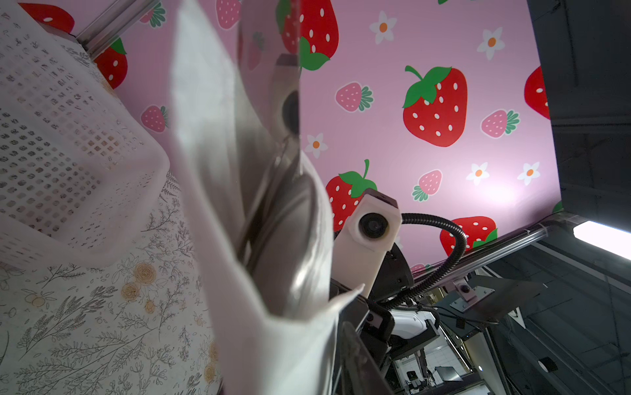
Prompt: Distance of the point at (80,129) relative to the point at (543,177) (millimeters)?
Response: 1082 mm

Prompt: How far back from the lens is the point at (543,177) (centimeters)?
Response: 62.0 cm

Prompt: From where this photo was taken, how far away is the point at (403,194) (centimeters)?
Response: 64.8 cm

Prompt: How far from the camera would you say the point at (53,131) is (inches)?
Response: 14.1 in

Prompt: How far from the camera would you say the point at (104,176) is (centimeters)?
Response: 40.4 cm

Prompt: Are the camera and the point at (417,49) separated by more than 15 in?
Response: yep

